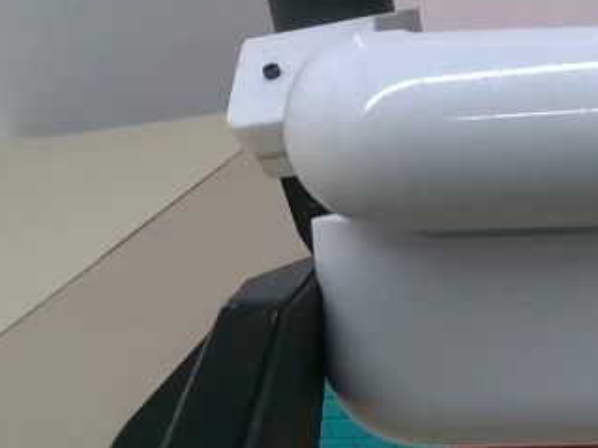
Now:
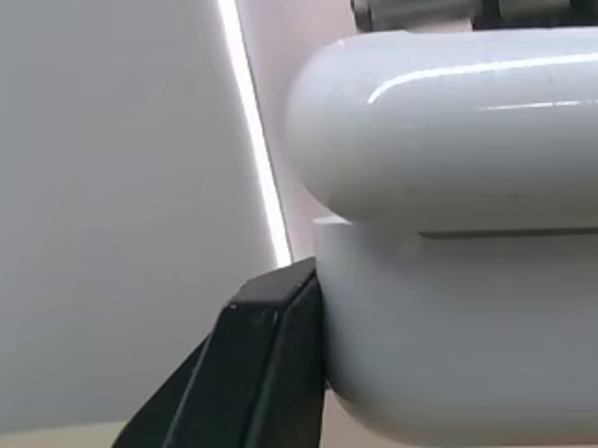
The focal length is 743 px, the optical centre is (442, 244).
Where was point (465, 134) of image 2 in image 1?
moved
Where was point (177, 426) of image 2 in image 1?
on the gripper
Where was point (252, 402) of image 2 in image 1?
on the gripper
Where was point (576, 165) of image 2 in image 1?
moved
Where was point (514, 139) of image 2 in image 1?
moved
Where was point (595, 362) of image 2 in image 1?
moved
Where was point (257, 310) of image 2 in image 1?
on the gripper
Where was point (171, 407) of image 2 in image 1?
on the gripper
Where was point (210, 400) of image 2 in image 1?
on the gripper
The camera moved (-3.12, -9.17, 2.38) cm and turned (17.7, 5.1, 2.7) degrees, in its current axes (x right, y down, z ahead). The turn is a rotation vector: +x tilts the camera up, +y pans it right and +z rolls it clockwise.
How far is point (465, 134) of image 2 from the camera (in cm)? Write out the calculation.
Match in image 1: it moved, so can't triangulate
Depth by eye ≈ 7.1 cm
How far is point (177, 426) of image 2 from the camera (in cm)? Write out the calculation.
Match in image 1: it moves with the camera, so can't triangulate
Depth by eye ≈ 6.4 cm
